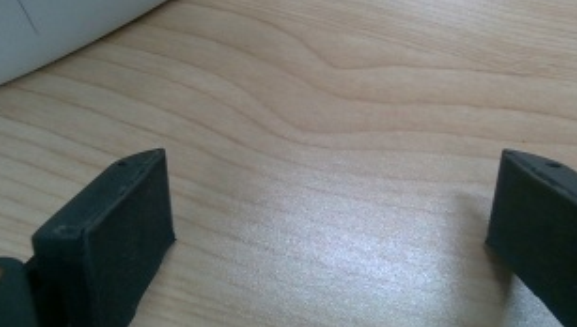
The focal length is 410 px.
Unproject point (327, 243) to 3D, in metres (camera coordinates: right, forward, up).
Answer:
(0.010, 0.101, -0.020)

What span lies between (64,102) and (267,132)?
62 millimetres

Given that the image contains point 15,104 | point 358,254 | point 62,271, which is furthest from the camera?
point 15,104

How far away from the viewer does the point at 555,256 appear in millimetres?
70

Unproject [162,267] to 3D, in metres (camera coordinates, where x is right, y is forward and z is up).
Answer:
(-0.030, 0.099, -0.025)

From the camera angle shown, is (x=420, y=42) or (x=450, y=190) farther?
(x=420, y=42)

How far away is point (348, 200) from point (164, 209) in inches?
1.81

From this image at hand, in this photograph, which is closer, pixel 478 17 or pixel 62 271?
pixel 62 271

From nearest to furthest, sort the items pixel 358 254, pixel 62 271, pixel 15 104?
pixel 62 271 → pixel 358 254 → pixel 15 104

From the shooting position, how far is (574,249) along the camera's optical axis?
66mm

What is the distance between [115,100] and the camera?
0.12 meters

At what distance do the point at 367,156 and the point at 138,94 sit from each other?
70 millimetres

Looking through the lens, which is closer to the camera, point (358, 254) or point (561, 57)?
point (358, 254)

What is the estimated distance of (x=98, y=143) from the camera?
0.12 metres

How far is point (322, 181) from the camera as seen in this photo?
109 millimetres

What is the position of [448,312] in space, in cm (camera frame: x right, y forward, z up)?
(3.7, 9.4, -3.4)

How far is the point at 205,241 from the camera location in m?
0.10

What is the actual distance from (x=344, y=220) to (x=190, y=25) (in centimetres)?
8.2

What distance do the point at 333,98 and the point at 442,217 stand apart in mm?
45

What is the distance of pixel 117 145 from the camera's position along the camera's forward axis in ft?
0.38

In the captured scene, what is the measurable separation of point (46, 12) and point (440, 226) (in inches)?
4.68

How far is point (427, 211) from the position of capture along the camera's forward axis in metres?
0.10

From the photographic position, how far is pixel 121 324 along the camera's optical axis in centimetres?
7.2
